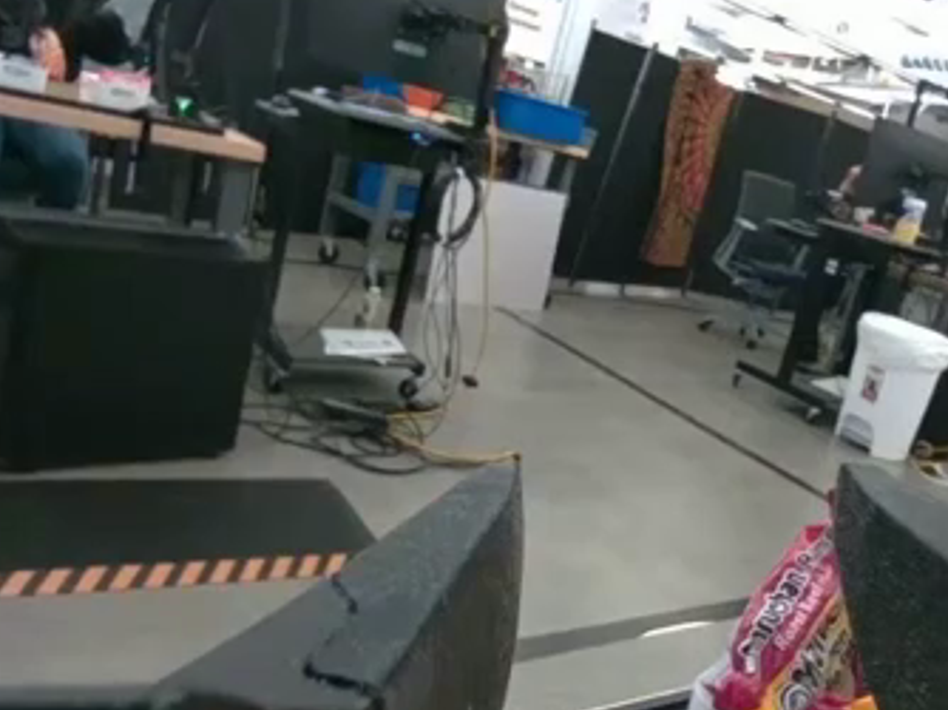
The red packets at (796, 640) lies to the gripper's right.
Measured along the approach axis, the fingertips are short of the red packets at (796, 640) by 0.203 m.
